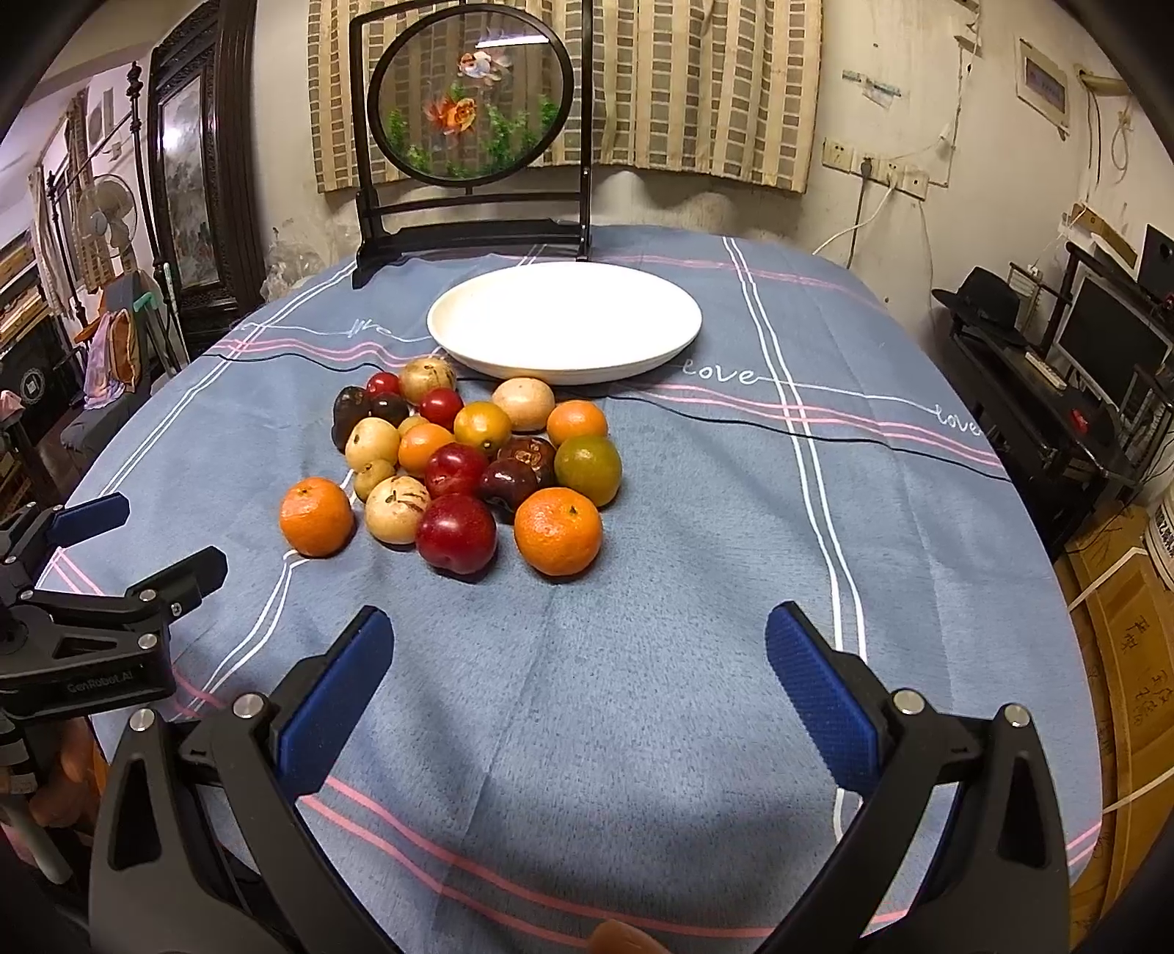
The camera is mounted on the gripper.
the red plum width, estimated: 4.1 centimeters.
closer: the red plum or the white oval plate: The red plum.
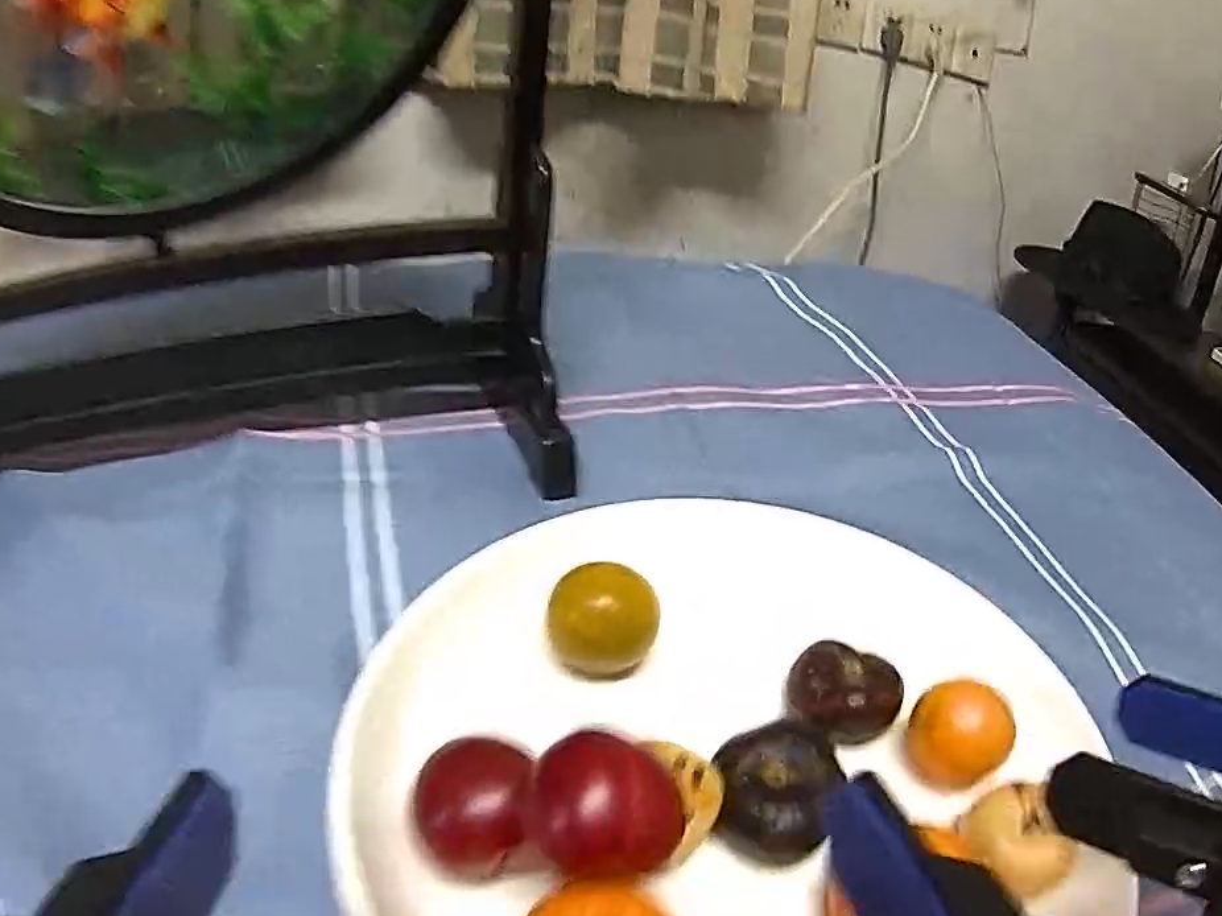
one of the red fruits width, estimated: 3.6 centimeters.
closer: the red fruits or the white plate: The red fruits.
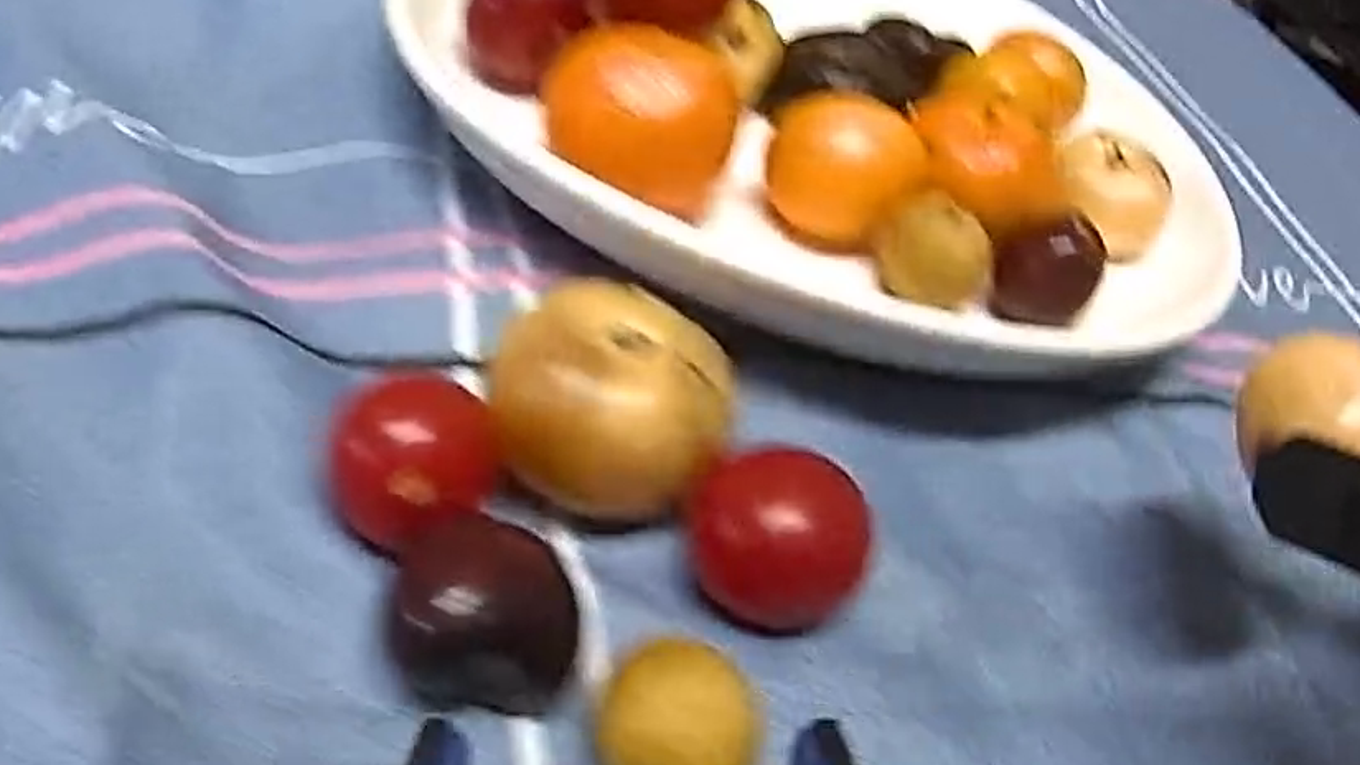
the brown fruit at (610, 398) width, estimated: 4.2 centimeters.
closer: the brown fruit at (610, 398) or the small yellow fruit at (680, 727): The small yellow fruit.
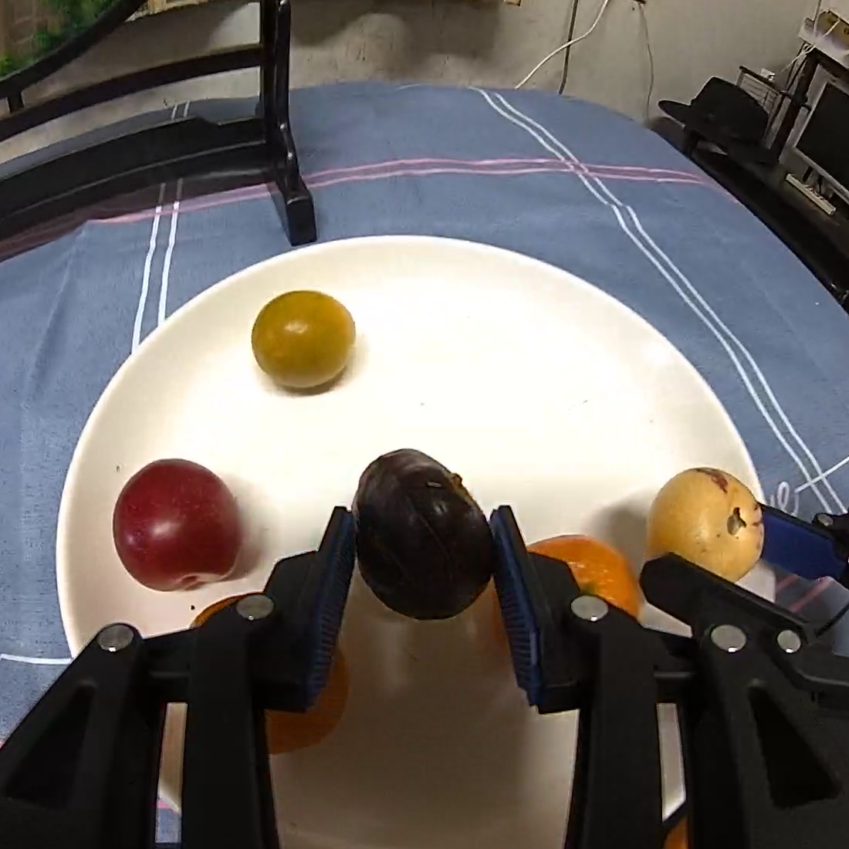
the yellow-green fruit at (302, 340) width, estimated: 4.0 centimeters.
closer: the white plate or the yellow-green fruit at (302, 340): The yellow-green fruit.
